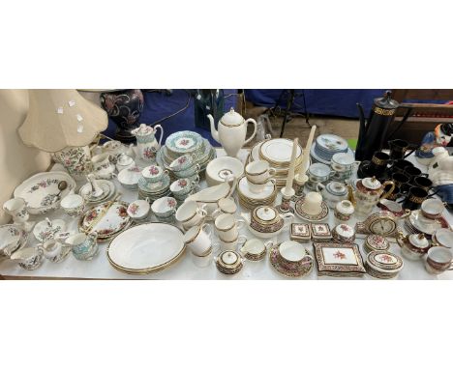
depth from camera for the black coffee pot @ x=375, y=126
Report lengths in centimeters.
~155.8 centimeters
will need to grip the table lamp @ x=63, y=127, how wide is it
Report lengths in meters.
~0.258 meters
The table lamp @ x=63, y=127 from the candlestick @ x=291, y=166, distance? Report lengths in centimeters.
~84.8 centimeters
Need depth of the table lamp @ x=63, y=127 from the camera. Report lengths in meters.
~1.433 meters
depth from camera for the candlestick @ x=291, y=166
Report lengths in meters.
~1.345 meters
